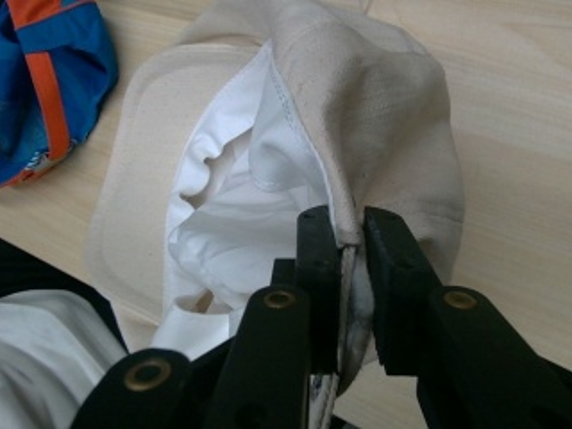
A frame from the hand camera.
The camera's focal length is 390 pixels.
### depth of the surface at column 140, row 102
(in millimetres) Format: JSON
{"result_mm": 293}

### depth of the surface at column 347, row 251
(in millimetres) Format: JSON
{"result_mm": 96}

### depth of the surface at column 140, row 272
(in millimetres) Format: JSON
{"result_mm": 290}

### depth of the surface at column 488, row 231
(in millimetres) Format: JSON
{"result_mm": 216}

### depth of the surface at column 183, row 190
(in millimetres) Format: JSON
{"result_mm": 268}

